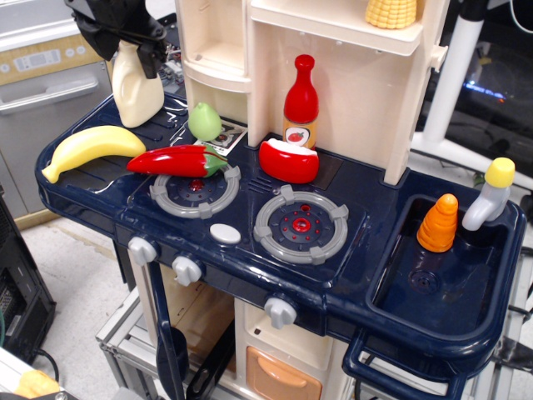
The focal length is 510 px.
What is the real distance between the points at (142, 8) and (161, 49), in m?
0.04
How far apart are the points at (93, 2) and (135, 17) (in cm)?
3.8
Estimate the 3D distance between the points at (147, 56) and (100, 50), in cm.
6.9
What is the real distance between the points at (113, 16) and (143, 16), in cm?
3.0
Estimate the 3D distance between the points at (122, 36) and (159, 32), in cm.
4.6
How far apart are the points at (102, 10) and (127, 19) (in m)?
0.03
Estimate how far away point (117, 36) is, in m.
0.47
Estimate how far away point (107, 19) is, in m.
0.43
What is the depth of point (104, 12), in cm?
42.5
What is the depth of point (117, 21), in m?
0.43
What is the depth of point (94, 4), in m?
0.42
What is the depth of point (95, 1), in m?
0.40
